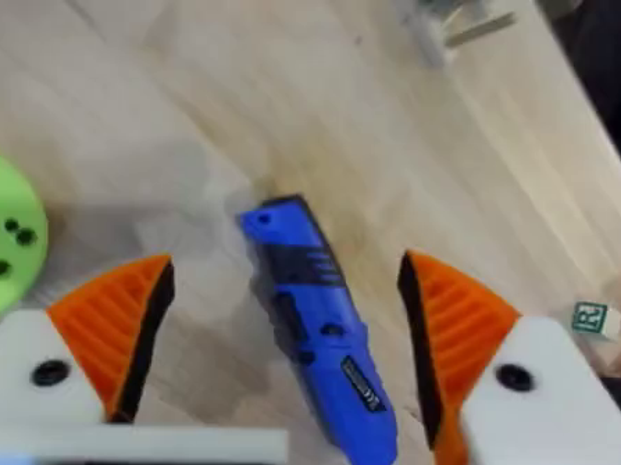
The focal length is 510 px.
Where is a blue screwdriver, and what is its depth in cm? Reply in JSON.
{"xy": [313, 304], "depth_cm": 31.5}
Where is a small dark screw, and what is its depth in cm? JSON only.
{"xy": [50, 372], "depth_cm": 11.9}
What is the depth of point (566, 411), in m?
0.107
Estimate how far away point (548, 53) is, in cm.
48.1
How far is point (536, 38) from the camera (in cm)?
47.2
